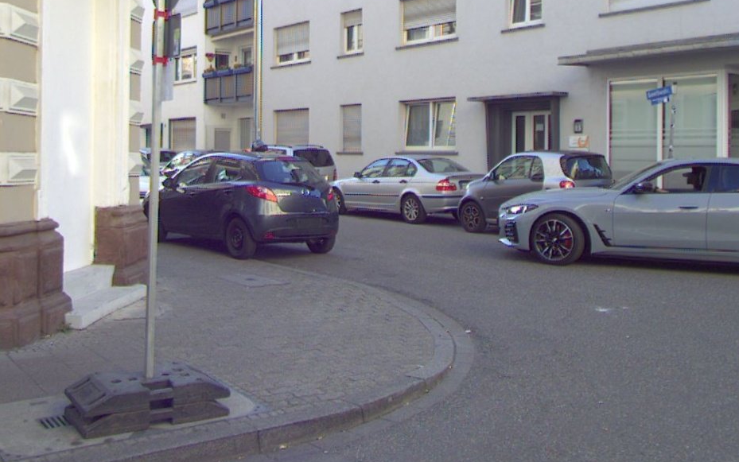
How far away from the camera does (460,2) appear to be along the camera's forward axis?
797 inches

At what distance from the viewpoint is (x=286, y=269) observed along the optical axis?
9.96m

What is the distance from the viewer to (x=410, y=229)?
14.5 metres

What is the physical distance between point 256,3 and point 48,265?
22614 mm

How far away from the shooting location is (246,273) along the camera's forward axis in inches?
362

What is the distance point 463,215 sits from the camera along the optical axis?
614 inches

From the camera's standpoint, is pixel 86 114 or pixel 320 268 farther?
pixel 320 268

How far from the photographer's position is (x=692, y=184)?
10.7 metres

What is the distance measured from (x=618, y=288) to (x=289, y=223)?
14.1ft

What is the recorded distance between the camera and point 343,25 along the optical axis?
2519 cm

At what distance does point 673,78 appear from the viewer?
1642cm

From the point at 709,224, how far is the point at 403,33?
1419 centimetres

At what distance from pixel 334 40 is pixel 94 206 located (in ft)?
57.6

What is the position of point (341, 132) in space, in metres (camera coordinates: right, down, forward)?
(-0.91, -2.97, 24.47)

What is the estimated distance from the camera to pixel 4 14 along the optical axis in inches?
216

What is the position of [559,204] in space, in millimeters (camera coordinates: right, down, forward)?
(2522, -370, 10988)

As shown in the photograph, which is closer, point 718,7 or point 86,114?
point 86,114

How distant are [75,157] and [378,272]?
4.06m

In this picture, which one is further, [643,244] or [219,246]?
[219,246]

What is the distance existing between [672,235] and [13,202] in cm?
817

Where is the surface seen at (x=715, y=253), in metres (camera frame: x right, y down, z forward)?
(4.31, 0.23, 10.61)

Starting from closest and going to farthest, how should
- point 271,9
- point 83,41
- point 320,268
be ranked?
point 83,41
point 320,268
point 271,9

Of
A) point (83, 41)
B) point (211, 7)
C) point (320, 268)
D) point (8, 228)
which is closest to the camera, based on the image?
point (8, 228)
